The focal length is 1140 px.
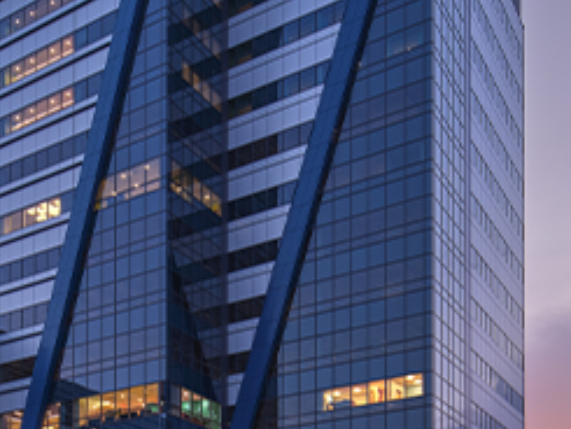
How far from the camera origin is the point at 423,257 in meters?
80.6

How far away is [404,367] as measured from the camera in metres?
80.3

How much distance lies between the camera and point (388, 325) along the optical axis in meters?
81.1

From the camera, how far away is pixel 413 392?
7966cm

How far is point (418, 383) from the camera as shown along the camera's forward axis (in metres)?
79.6
